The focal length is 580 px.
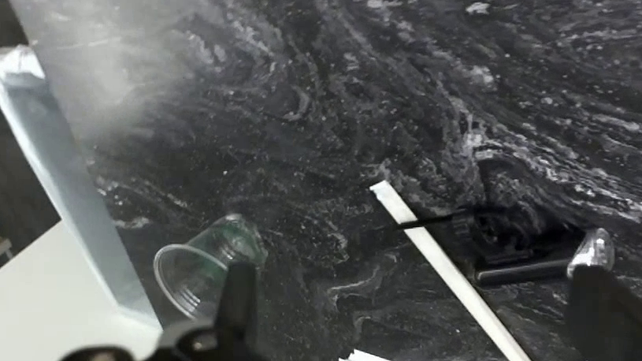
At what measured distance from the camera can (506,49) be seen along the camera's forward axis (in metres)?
0.342

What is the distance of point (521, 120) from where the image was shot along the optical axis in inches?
14.28

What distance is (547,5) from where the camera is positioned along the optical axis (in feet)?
1.044

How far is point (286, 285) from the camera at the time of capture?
0.595 m

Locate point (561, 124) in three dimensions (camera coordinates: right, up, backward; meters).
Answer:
(0.142, 0.033, -0.352)

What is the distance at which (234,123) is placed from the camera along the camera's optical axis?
487 millimetres

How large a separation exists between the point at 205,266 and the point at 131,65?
0.187m

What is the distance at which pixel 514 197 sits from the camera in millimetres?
399

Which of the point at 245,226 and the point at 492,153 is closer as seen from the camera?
the point at 492,153

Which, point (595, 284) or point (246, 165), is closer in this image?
point (595, 284)

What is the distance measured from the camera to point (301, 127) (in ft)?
1.487

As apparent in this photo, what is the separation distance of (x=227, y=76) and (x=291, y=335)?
1.054 ft

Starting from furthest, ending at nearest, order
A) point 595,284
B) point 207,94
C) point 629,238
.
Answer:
point 207,94 > point 629,238 > point 595,284

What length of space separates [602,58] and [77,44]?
427mm

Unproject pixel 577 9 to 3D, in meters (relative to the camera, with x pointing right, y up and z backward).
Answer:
(0.133, 0.089, -0.312)

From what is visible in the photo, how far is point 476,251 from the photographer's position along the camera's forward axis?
41.9 cm

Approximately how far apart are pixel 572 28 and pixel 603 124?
0.199ft

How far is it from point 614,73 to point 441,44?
0.314ft

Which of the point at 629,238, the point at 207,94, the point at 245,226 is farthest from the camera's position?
the point at 245,226

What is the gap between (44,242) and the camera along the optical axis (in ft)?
4.216

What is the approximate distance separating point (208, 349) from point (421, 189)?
1.109 ft

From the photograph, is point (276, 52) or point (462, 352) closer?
point (276, 52)

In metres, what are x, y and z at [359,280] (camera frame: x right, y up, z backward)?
(0.035, -0.093, -0.531)
